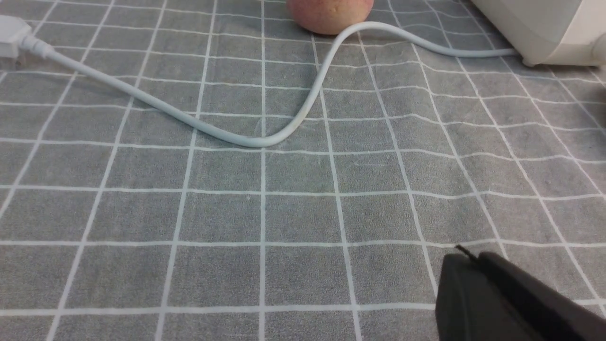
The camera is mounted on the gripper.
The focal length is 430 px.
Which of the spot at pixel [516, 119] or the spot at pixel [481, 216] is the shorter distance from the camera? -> The spot at pixel [481, 216].
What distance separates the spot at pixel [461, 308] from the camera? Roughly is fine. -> 10 centimetres.
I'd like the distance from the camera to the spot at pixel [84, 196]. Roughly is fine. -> 23 centimetres.
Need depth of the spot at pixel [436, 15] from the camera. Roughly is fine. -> 48 centimetres.
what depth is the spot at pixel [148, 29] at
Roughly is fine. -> 36 centimetres.
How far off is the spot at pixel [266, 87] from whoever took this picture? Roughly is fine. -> 33 centimetres.
